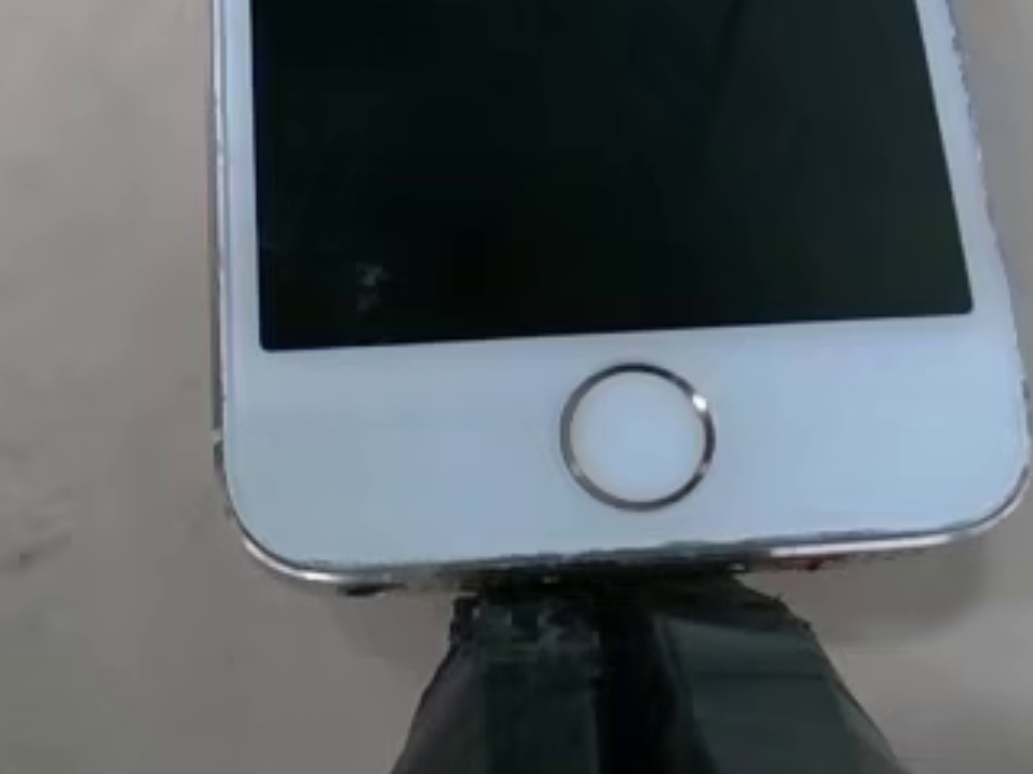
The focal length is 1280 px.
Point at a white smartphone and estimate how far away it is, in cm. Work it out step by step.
Pixel: (610, 267)
Edges: (216, 156), (977, 143)
Size in the image = √((977 - 216)² + (156 - 143)²) = 761 px
True size ≈ 5.7 cm
Distance = focal length × true size / size in the image = 1280 × 5.7 / 761 = 9.6 cm
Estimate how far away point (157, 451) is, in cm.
10.3
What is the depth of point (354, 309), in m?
0.09
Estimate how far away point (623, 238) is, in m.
0.09
